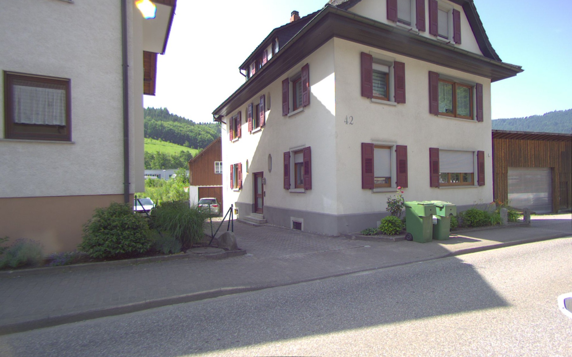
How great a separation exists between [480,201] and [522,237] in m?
3.64

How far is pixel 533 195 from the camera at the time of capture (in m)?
28.4

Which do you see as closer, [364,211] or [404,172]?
[364,211]

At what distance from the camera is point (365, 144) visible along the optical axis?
9912mm

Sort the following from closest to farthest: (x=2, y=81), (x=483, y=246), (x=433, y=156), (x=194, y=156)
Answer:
(x=2, y=81)
(x=483, y=246)
(x=433, y=156)
(x=194, y=156)

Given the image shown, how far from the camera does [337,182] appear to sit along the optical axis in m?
9.44

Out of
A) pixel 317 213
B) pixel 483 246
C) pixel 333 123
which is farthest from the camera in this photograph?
pixel 317 213

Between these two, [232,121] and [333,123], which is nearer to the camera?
[333,123]

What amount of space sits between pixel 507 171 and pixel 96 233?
3254 centimetres

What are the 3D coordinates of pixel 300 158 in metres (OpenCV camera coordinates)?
(0.47, -0.81, 11.22)

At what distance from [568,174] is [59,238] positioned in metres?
40.6

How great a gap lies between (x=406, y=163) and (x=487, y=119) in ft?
19.8

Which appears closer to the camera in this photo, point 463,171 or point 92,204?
point 92,204

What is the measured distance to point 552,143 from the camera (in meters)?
28.7

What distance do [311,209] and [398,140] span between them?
4.06m

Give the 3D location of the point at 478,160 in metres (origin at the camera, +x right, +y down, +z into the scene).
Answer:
(8.60, -0.89, 13.24)

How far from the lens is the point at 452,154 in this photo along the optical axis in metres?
12.5

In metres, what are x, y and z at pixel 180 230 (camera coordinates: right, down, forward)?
(-2.40, 1.08, 6.56)

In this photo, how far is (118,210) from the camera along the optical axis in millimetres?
5737

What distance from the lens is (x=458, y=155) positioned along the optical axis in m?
12.7

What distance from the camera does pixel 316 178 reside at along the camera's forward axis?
10.2m

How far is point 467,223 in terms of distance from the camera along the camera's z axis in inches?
435

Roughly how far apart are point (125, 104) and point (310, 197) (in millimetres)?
6385
